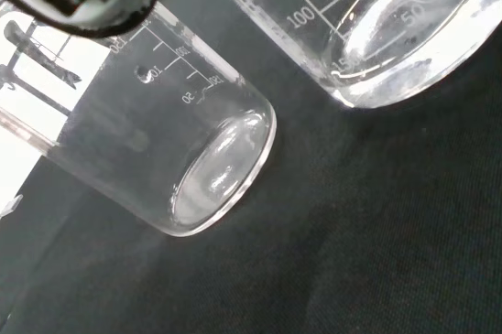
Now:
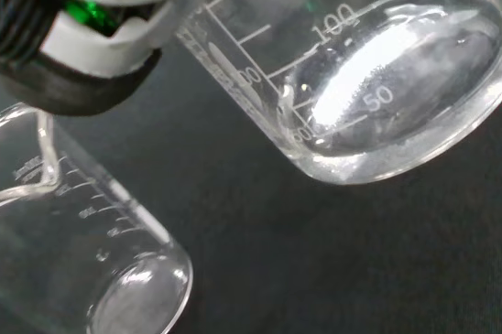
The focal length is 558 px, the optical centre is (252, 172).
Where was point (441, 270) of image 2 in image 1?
out of view
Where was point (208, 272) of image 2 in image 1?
[294, 114]
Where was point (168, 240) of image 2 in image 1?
[240, 82]
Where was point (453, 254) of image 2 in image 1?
out of view
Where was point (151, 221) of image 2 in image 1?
[215, 57]
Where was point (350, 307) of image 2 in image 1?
[481, 78]
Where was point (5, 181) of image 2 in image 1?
hidden
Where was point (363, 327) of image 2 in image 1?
out of view
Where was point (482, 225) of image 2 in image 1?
out of view
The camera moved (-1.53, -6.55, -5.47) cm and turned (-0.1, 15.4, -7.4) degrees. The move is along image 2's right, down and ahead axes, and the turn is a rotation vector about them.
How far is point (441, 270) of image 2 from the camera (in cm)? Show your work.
Match in image 1: out of view, so can't triangulate
Depth by eye ≈ 19.0 cm
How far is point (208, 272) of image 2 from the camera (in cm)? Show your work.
Match in image 1: (294, 114)
Lens distortion: small
Without the rotation = (294, 114) rotated by (0.1, -15.4, 7.4) degrees = (150, 108)
Disparity in y = 108 - 272 = -164 px
Pixels from centre = 108 - 172 = -64 px
Depth = (focal length · move down - pixels from centre · move ahead) / disparity = (558 · (-6.55) - (-64) · (-5.47)) / (-164) = (-3654.9 - 350.08) / (-164) = -4004.98 / (-164) = 24.4 cm
